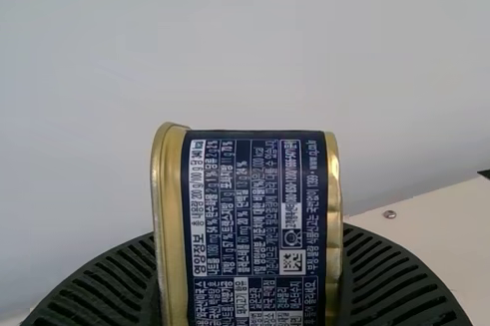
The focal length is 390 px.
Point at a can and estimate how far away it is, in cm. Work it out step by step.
Pixel: (248, 220)
Endpoints: (159, 280), (341, 267)
Apparent size = sqrt((341 - 159)^2 + (280 - 267)^2) = 182 px
Real size: about 4.6 cm
Distance = focal length * real size / apparent size = 390 * 4.6 / 182 = 9.9 cm
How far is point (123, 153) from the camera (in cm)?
36.5
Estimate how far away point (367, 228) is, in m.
0.425
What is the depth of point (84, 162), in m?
0.355
